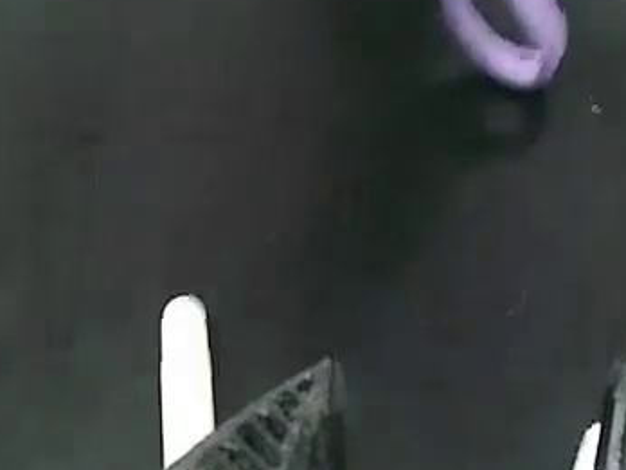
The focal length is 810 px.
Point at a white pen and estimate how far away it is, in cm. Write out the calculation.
Pixel: (184, 368)
Endpoints: (158, 382), (212, 380)
Span in the image = √((212 - 158)² + (382 - 380)²) = 54 px
True span ≈ 1.4 cm
Depth = focal length × true span / span in the image = 810 × 1.4 / 54 = 21.0 cm
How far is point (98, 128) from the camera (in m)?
0.253
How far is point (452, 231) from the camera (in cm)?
25.1
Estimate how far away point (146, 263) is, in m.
0.234
